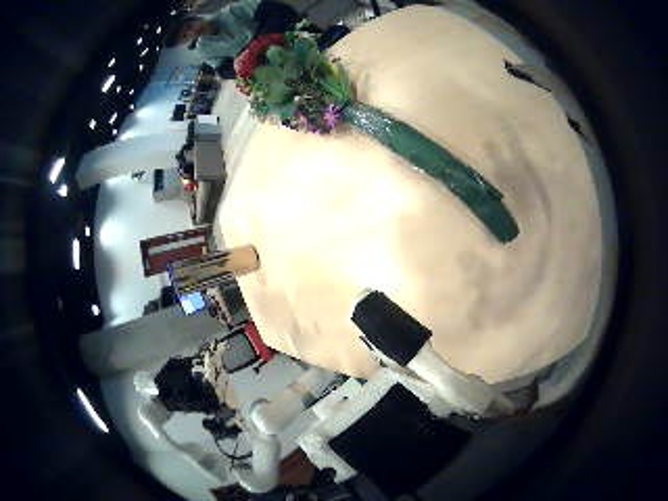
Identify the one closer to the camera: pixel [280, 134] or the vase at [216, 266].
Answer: pixel [280, 134]
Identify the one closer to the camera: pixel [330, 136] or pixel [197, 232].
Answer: pixel [330, 136]
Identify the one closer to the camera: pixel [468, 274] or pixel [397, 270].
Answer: pixel [468, 274]
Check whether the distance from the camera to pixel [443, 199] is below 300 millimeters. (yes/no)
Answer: Yes
